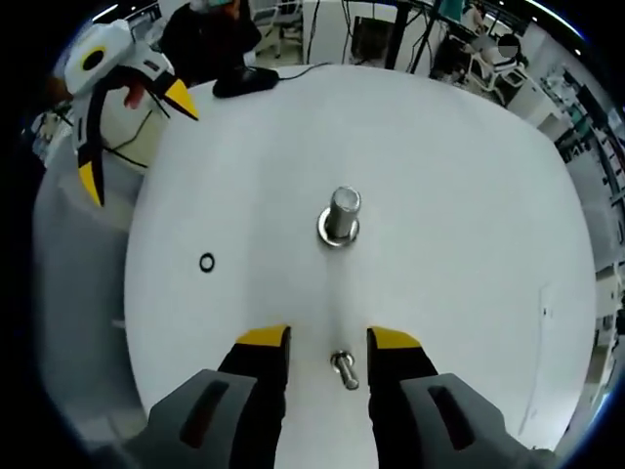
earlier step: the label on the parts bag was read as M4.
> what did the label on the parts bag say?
M4
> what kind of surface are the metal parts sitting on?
a plain white tabletop
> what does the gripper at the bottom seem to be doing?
picking up a small metal part
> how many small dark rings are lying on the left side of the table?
there's one small dark ring.
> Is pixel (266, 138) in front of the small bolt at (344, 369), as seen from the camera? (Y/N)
N
